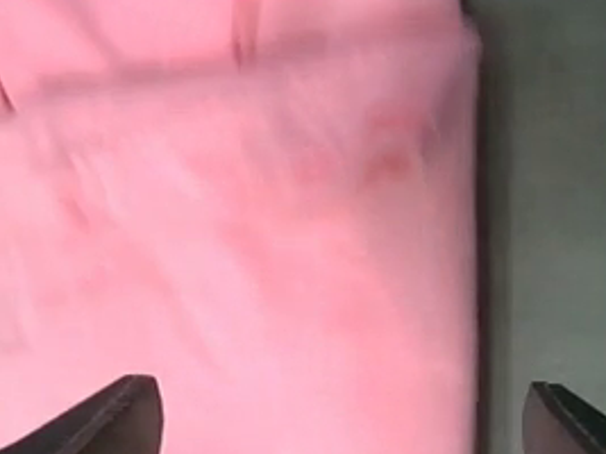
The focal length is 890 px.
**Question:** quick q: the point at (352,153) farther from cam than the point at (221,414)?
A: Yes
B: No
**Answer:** B

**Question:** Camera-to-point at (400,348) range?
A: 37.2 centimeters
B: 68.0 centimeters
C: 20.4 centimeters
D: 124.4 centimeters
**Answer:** C

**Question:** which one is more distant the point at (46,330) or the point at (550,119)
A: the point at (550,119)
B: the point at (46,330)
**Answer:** B

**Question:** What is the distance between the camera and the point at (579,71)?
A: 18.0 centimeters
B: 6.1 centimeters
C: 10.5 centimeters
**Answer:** A

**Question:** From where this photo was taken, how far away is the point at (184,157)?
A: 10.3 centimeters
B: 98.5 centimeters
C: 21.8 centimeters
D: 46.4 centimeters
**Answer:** C

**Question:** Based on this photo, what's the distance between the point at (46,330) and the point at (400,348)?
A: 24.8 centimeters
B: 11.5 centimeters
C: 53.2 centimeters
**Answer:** B

